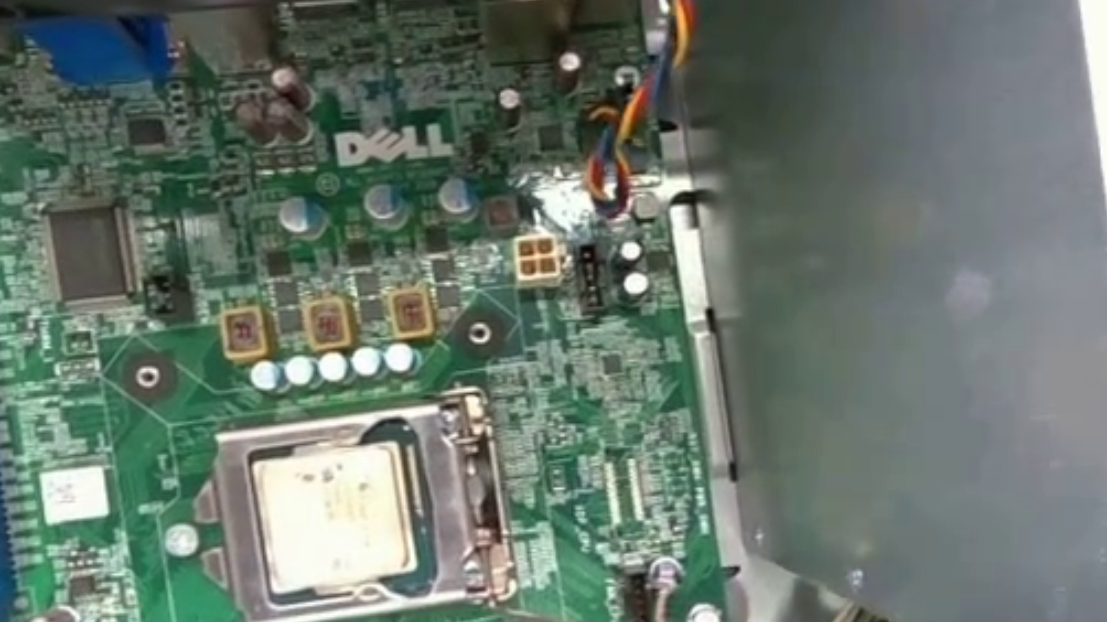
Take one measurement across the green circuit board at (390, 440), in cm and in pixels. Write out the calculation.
Physical span ≈ 15.9 cm
Opposite edges: (3, 496), (695, 396)
Apparent span = √((695 − 3)² + (496 − 396)²) = 699 px
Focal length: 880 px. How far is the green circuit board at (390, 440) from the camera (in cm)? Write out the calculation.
Distance from the camera = focal length × physical span ÷ apparent span = 880 × 15.9 ÷ 699 = 20.0 cm
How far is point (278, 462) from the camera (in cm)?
19.6
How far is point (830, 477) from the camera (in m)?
0.16
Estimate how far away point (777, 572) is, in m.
0.23
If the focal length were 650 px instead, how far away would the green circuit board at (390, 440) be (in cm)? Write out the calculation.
Distance from the camera = focal length × physical span ÷ apparent span = 650 × 15.9 ÷ 699 = 14.8 cm
